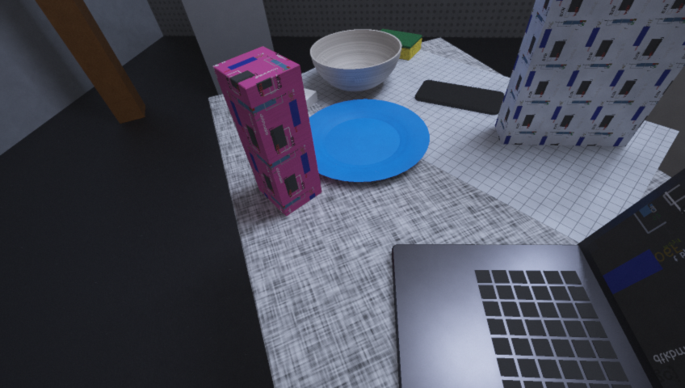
Question: Camera-wise, the plate @ 367,140 or the bowl @ 356,56, which is closer? Return JSON.
Answer: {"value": "plate"}

Question: What's the range from the camera to the phone @ 460,97? [cm] Return JSON.
Answer: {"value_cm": 63.2}

Question: Please give distance of the bowl @ 356,56 from the box @ 272,124. [cm] Return JSON.
Answer: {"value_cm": 46.4}

Question: What's the z-distance of the box @ 272,124 from the camera? [cm] Return JSON.
Answer: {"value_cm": 36.6}

Question: Is the spot at 580,331 more in the foreground than the spot at 188,261? Return JSON.
Answer: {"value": true}

Question: Can you tell me whether the spot at 229,209 or the spot at 322,138 is closer to the camera? Return JSON.
Answer: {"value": "spot at 322,138"}

Question: How far does the camera sit from the spot at 371,40? [cm] Return JSON.
Answer: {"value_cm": 73.0}

